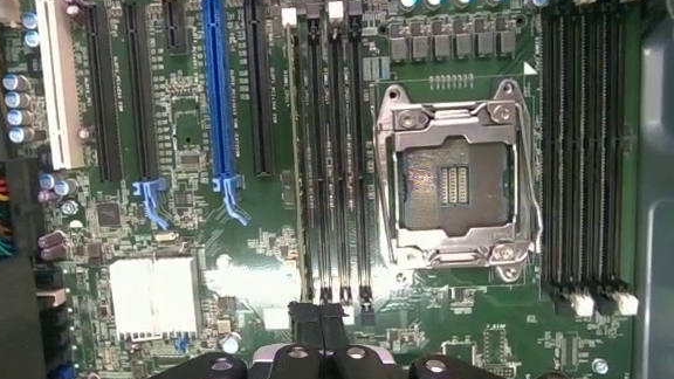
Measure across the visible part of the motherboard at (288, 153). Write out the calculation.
True size ≈ 31.9 cm
Edges: (22, 153), (635, 153)
Size in the image = 635 − 22 = 613 px
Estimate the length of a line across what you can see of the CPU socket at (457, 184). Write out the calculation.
True size ≈ 8.3 cm
Edges: (454, 103), (461, 265)
Size in the image = √((461 − 454)² + (265 − 103)²) = 162 px
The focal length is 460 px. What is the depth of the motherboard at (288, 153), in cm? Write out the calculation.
Distance = focal length × true size / size in the image = 460 × 31.9 / 613 = 23.9 cm
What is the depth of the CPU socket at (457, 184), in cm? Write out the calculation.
Distance = focal length × true size / size in the image = 460 × 8.3 / 162 = 23.6 cm
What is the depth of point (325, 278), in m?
0.24
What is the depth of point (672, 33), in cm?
20.8
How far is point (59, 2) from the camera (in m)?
0.23
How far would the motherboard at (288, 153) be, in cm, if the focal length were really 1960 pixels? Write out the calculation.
Distance = focal length × true size / size in the image = 1960 × 31.9 / 613 = 102.0 cm
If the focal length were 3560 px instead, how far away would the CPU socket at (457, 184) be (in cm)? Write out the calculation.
Distance = focal length × true size / size in the image = 3560 × 8.3 / 162 = 182.4 cm
